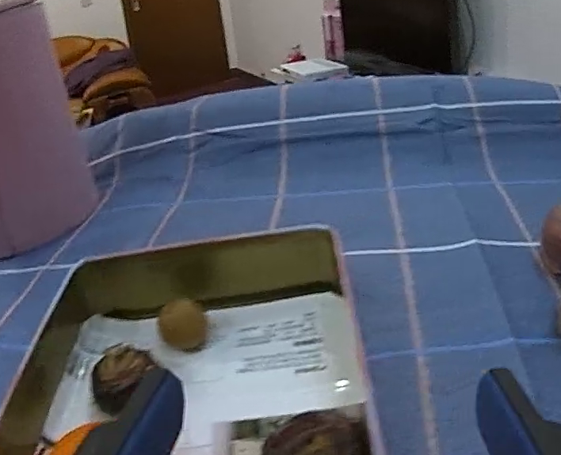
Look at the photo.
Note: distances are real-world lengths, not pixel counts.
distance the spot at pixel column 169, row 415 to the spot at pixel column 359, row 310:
17.1 cm.
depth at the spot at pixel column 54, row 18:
357.2 cm.
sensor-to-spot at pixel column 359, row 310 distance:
26.0 cm.
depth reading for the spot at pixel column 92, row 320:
26.8 cm.
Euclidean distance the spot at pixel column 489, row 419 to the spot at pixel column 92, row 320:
23.4 cm.
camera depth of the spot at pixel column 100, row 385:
20.8 cm.
